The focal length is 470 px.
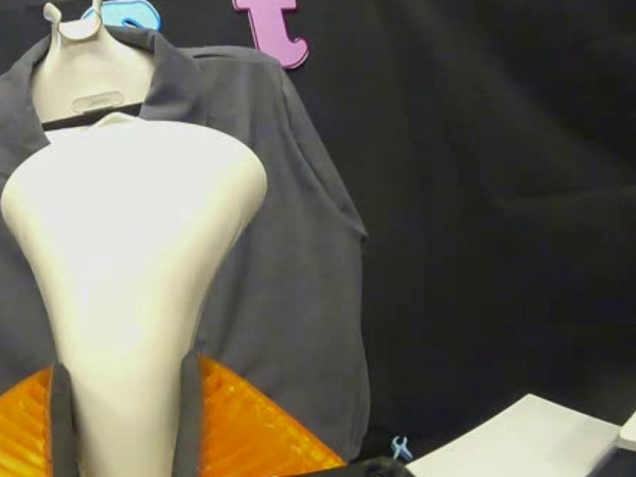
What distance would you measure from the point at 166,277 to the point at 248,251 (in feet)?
1.049

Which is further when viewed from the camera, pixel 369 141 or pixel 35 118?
pixel 369 141

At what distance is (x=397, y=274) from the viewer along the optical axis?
4.659 ft

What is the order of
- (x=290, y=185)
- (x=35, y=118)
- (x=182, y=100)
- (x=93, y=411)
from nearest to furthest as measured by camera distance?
(x=93, y=411) < (x=35, y=118) < (x=182, y=100) < (x=290, y=185)

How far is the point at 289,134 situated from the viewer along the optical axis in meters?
0.467

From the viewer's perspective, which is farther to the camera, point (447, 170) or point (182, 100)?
point (447, 170)

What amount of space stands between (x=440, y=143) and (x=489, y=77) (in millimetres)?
272

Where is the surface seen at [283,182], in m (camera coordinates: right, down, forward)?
(-0.035, -0.065, 0.471)

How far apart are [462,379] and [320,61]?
1.166m

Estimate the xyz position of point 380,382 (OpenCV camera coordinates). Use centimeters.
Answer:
(24.5, 53.8, 146.5)

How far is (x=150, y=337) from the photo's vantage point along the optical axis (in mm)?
128

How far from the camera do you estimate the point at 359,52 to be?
130.7cm

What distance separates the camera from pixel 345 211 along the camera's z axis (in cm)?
49.0

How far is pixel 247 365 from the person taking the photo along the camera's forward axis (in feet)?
1.515

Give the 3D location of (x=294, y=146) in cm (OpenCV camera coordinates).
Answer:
(-2.2, -10.7, 46.8)

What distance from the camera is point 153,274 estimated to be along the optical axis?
0.137m

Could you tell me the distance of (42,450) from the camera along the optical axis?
0.082m

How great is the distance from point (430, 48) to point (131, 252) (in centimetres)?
138.2

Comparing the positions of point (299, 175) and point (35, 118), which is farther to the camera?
point (299, 175)

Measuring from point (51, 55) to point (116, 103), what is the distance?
9.4cm

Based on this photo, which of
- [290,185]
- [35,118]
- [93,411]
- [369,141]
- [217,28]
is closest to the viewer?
[93,411]

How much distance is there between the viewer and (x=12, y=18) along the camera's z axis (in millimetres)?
776

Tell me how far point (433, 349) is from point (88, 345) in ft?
4.679
